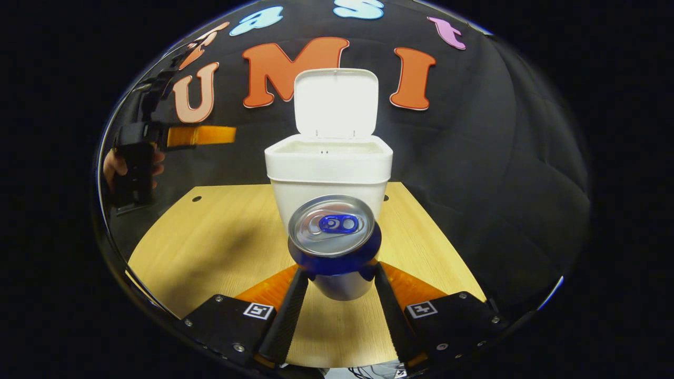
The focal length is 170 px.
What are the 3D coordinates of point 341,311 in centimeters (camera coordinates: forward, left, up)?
(24.3, -0.5, -24.8)

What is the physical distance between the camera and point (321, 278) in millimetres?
102

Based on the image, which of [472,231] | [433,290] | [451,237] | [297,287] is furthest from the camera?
[451,237]

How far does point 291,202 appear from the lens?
9.62 inches

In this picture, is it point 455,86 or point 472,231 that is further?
point 472,231

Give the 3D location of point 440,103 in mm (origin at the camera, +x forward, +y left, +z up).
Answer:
(457, -379, 382)

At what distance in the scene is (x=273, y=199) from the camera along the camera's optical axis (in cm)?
58.2

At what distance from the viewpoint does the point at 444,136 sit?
0.553 m

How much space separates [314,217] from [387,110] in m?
0.546

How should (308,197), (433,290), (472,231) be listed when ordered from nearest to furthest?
(433,290), (308,197), (472,231)

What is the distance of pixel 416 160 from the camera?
639mm

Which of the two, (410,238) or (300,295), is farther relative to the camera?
(410,238)

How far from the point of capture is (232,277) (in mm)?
284

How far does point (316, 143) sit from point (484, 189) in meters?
0.690

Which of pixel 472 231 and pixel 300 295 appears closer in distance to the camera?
pixel 300 295

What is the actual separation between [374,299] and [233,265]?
329 mm

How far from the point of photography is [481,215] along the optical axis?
0.548 meters

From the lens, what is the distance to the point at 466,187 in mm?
571

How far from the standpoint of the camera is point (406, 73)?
38.6cm

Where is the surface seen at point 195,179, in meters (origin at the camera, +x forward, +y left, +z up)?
(0.614, 0.717, 0.086)

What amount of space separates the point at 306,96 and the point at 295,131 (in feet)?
0.757

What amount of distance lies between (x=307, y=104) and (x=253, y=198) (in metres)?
0.435

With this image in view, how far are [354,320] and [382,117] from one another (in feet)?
2.106
